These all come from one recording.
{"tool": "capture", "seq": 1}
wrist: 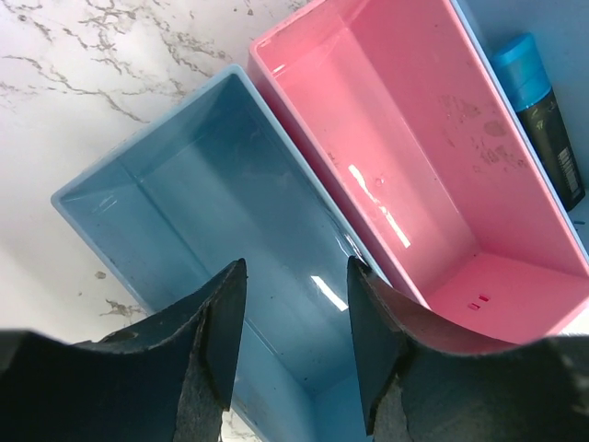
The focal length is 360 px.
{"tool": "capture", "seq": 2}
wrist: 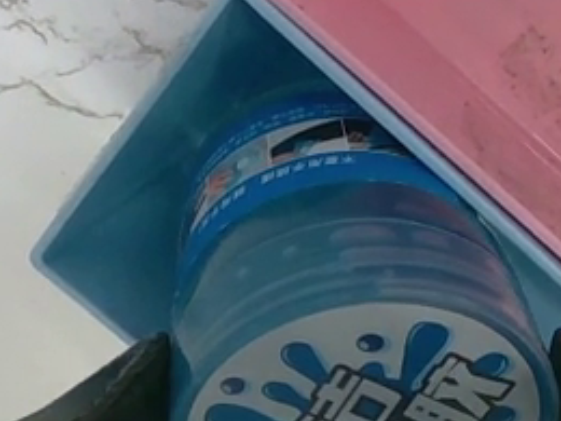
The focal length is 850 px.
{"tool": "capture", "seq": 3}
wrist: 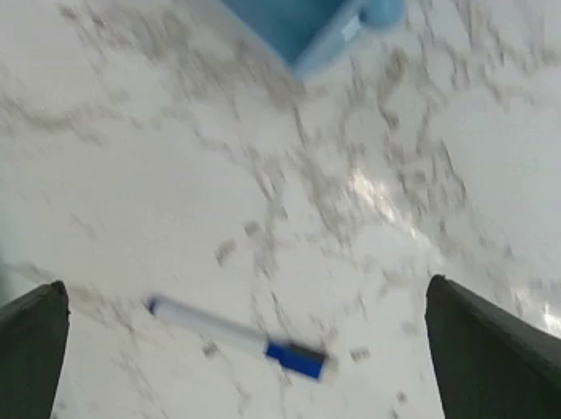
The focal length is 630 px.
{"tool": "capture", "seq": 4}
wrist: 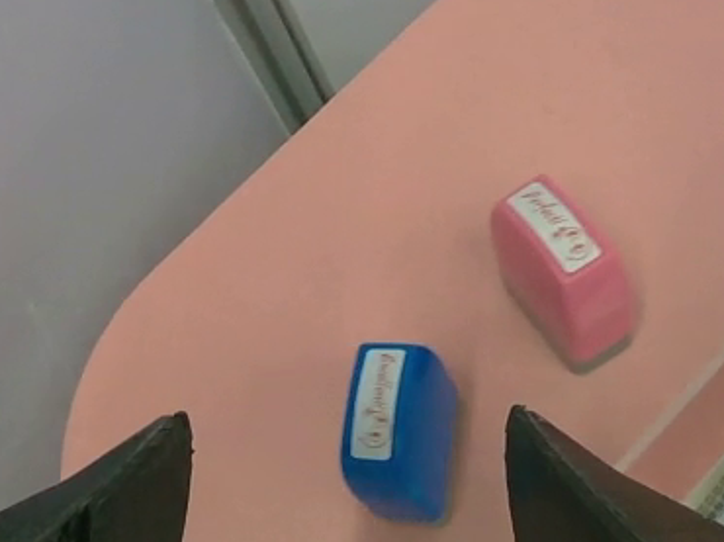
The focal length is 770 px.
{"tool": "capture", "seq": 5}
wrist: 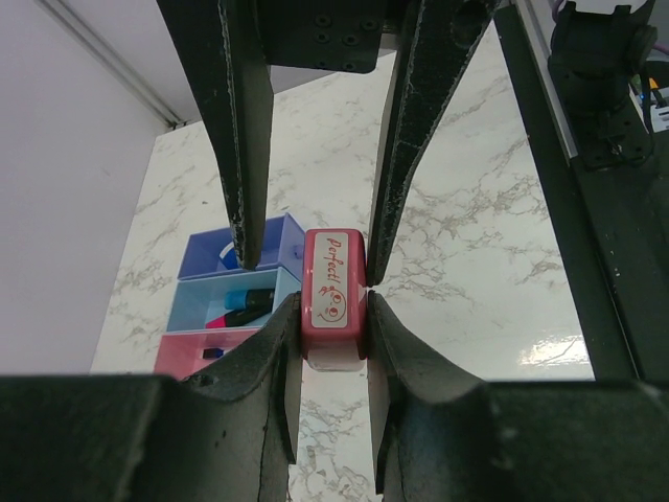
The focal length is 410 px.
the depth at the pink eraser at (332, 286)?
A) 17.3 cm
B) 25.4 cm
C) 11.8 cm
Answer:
C)
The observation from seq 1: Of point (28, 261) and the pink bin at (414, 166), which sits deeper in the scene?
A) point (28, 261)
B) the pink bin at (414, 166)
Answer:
B)
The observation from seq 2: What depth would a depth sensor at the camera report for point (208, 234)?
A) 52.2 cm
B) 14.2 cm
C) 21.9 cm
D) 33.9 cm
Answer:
B)
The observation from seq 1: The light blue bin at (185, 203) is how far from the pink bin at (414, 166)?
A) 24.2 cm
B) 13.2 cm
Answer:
B)
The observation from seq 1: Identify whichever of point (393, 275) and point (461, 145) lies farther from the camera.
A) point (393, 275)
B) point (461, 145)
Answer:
B)
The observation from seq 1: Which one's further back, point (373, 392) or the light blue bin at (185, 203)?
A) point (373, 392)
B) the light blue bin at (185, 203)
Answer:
B)
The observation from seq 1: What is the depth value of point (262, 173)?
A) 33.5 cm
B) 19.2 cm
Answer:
B)
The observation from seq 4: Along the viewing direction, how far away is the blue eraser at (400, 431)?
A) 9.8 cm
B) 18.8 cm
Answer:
B)
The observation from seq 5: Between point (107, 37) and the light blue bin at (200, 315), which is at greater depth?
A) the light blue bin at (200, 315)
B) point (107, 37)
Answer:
B)
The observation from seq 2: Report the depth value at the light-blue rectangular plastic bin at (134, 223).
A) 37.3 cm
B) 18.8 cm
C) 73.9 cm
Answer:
B)
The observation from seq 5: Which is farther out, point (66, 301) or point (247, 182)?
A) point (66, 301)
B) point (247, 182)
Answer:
A)
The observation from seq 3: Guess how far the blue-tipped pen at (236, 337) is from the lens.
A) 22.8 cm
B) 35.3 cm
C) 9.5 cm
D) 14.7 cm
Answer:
B)
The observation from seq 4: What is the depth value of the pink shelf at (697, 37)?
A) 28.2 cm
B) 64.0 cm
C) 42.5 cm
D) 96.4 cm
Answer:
A)
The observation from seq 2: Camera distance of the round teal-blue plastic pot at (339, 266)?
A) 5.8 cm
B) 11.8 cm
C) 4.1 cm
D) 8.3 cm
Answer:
B)
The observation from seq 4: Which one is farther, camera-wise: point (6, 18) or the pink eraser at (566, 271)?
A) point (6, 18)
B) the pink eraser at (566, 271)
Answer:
A)
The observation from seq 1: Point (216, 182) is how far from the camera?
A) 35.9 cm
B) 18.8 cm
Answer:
B)
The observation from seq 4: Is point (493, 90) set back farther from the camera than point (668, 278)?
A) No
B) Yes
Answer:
B)
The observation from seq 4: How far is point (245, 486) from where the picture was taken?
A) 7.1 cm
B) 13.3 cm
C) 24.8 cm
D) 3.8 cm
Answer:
C)
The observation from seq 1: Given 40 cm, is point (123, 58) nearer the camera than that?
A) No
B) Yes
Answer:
B)
